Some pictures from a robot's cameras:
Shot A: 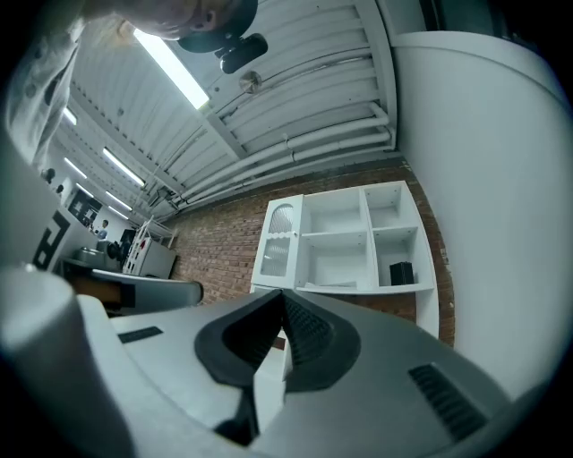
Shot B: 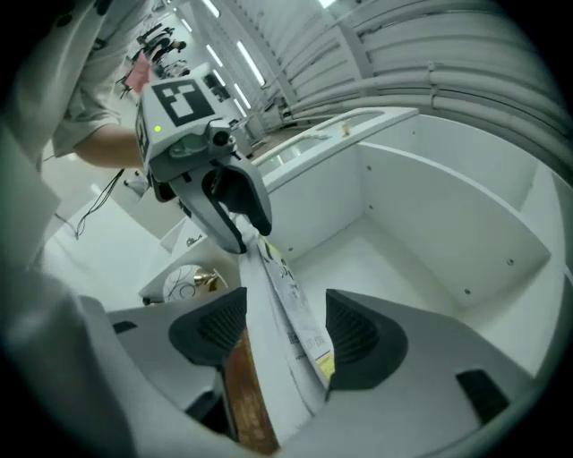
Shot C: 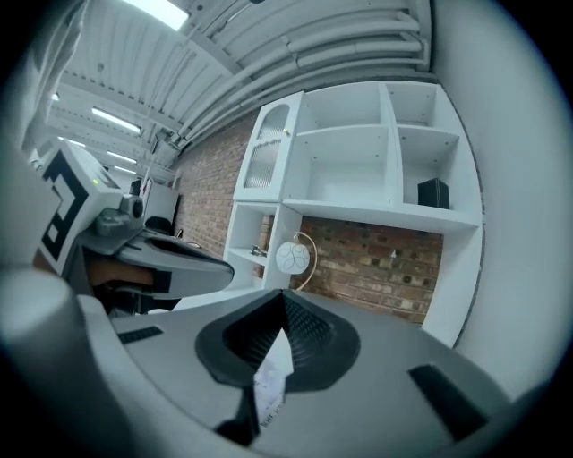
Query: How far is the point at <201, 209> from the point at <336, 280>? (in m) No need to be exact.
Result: 1.7 metres
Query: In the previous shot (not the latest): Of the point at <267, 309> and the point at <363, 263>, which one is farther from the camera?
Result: My answer is the point at <363, 263>.
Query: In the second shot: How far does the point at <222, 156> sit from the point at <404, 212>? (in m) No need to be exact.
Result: It comes to 0.4 metres.
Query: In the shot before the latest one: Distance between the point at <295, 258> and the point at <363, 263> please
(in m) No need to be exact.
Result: My estimate is 0.2 metres.
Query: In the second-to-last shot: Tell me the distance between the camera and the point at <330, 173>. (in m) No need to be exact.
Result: Around 0.3 metres.
